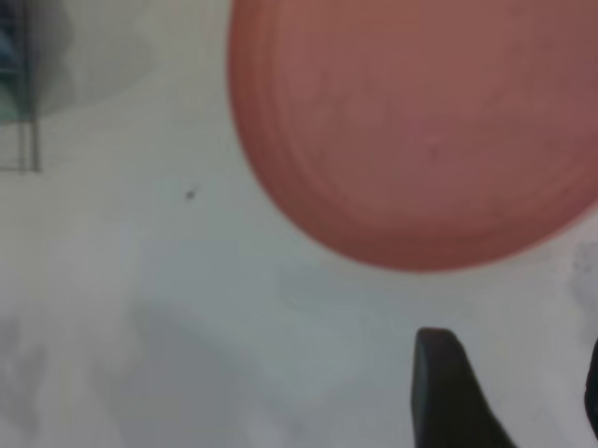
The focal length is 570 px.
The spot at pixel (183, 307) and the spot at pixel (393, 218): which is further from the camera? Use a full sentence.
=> Seen from the camera, of the spot at pixel (183, 307) and the spot at pixel (393, 218) the further one is the spot at pixel (183, 307).
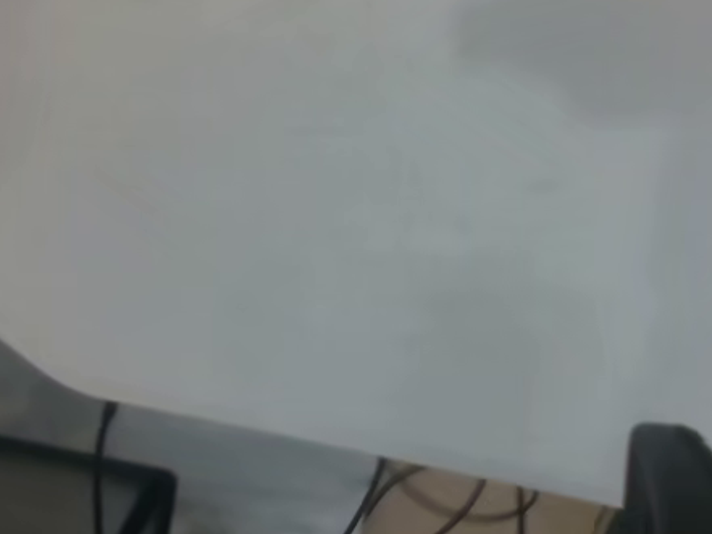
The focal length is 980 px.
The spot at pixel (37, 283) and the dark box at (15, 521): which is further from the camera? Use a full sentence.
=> Seen from the camera, of the spot at pixel (37, 283) and the dark box at (15, 521) the further one is the dark box at (15, 521).
